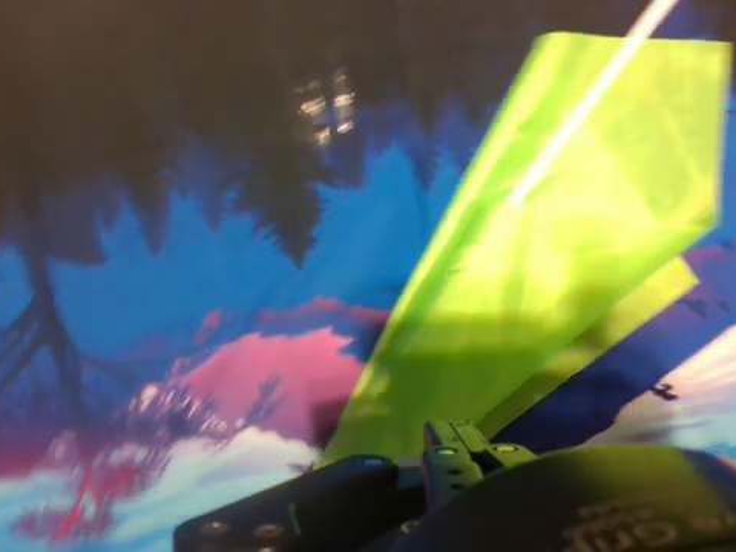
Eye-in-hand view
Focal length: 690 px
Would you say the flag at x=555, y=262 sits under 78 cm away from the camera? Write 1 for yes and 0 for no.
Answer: 1
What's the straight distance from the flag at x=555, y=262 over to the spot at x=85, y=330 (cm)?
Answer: 29.0 cm
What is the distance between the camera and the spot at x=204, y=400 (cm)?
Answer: 42.5 cm
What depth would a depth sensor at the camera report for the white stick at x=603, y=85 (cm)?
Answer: 41.6 cm
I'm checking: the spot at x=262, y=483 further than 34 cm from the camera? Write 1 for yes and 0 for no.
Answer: 1
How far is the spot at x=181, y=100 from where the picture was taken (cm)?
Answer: 40.6 cm
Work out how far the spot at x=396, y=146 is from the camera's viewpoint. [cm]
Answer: 41.4 cm
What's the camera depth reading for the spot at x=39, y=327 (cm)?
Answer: 41.6 cm
